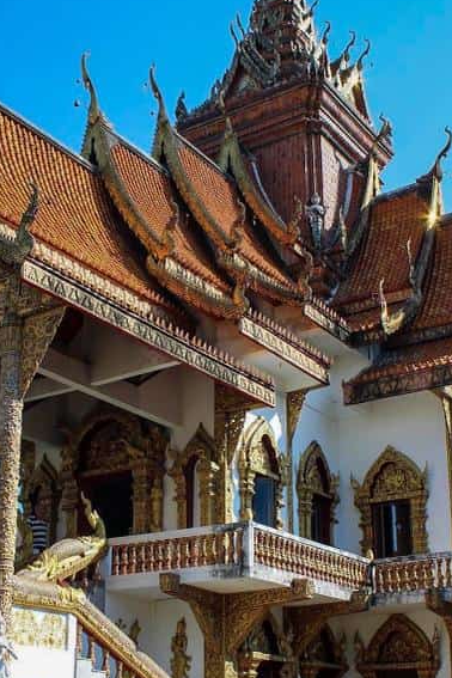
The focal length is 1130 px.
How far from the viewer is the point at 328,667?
15.4 meters

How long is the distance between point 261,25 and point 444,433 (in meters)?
10.8

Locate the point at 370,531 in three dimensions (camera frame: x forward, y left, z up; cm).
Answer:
(1638, -210, -280)

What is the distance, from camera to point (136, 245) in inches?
585

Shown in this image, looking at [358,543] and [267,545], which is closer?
[267,545]

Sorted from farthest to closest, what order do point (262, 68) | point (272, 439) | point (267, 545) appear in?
point (262, 68)
point (272, 439)
point (267, 545)

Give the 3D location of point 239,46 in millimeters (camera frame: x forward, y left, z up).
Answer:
(22719, -262, 5733)

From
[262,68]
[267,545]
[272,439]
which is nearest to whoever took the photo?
[267,545]

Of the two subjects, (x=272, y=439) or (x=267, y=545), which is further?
(x=272, y=439)

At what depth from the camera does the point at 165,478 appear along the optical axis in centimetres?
1451

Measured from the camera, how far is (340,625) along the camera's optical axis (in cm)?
1577

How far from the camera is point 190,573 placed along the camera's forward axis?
1261cm

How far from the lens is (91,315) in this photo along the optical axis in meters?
11.3

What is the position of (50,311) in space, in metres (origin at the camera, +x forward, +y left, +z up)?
(11.11, 1.72, 0.27)

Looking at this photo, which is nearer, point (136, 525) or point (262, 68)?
point (136, 525)

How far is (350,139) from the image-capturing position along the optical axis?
2182cm

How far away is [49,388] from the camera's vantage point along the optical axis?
14331 mm

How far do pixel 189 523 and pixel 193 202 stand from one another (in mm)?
5267

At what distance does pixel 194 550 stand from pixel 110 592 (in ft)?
4.66

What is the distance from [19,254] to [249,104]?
11.7 m

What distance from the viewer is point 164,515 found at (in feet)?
47.1

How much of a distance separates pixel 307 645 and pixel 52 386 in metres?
4.83

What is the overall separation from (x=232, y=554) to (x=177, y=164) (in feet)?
24.0
